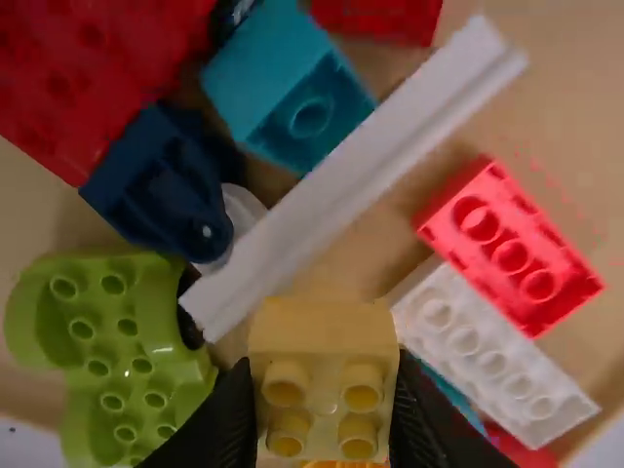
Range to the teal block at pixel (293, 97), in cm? 9.4 cm
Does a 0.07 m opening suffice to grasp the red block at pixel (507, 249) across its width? yes
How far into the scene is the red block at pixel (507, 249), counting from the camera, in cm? 12.5 cm
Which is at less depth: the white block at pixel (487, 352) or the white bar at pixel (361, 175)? the white bar
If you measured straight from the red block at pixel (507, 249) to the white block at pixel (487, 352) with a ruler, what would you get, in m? 0.039 m
